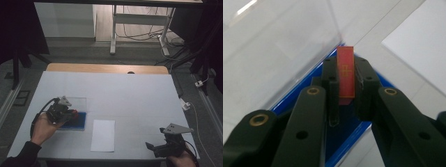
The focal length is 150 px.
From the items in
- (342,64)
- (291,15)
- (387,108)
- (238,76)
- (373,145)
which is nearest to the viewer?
(387,108)

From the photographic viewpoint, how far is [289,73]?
0.588 ft

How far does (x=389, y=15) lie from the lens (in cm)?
20.0

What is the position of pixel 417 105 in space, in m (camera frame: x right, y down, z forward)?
(0.092, 0.024, 0.168)

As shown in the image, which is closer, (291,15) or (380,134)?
(380,134)

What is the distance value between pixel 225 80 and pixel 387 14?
8.63 inches

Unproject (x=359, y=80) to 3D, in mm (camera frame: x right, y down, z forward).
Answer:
(15, -2, 92)

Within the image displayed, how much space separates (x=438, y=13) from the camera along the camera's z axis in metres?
0.197

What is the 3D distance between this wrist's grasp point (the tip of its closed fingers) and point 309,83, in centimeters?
6.2

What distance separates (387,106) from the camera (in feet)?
0.226

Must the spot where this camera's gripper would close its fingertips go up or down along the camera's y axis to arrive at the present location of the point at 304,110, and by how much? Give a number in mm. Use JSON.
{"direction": "down", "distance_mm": 17}

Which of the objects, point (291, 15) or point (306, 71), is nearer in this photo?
point (306, 71)

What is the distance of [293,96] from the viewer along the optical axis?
0.514 feet

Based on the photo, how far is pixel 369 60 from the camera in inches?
7.20

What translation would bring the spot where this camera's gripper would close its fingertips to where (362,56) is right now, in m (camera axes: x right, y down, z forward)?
(0.031, -0.029, 0.077)

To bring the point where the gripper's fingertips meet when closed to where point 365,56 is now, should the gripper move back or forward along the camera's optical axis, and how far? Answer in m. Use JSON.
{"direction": "forward", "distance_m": 0.077}

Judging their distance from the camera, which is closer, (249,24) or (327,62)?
(327,62)

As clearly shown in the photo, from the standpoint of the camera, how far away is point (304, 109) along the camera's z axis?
0.217 ft

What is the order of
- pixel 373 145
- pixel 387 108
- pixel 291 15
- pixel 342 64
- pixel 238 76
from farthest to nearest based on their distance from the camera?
pixel 291 15, pixel 238 76, pixel 373 145, pixel 342 64, pixel 387 108

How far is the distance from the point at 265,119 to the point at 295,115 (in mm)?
13

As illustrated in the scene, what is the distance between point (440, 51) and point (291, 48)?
7.17 inches

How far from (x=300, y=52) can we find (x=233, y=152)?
6.08 inches

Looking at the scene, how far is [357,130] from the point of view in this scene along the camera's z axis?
14.7 centimetres

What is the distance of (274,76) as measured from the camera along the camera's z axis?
17.8cm

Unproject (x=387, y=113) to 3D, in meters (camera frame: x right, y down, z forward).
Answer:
(0.024, 0.014, 0.069)

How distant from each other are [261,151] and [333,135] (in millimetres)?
102

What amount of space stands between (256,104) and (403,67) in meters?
0.175
